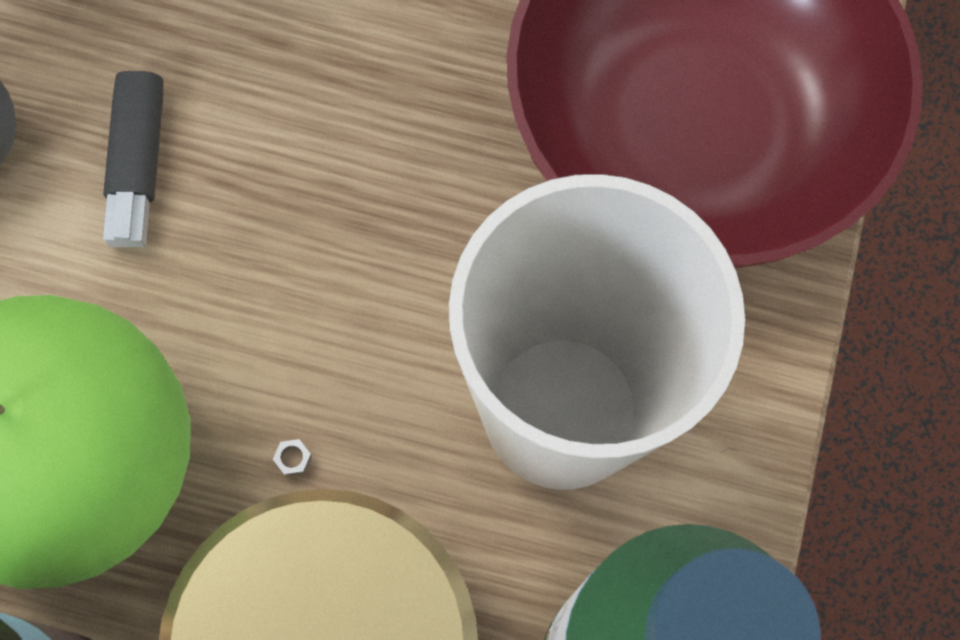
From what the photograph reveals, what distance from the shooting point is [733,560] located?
0.825ft

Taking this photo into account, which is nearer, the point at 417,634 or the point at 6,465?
the point at 6,465

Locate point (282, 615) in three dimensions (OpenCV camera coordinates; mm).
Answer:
(-52, 78, 363)

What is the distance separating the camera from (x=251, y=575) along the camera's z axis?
36.5cm

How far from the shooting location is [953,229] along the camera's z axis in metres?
1.19

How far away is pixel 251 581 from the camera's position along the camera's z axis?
0.36 meters

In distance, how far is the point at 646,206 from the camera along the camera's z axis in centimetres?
33.1

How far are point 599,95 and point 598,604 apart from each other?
0.20 meters

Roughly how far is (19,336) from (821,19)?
264mm

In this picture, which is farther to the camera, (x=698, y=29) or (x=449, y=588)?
(x=698, y=29)

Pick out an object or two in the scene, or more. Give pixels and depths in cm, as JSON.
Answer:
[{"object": "plug", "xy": [132, 157], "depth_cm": 42.5}, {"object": "bowl", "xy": [724, 107], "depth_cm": 44.2}]

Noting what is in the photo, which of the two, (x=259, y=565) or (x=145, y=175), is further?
(x=145, y=175)

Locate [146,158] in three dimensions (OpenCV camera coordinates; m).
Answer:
(-0.103, -0.050, 0.426)

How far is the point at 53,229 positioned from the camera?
42.9cm

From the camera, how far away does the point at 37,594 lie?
1.303ft

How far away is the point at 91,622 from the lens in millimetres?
395

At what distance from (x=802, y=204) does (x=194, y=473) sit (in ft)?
0.67

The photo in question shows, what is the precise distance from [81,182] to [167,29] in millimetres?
59
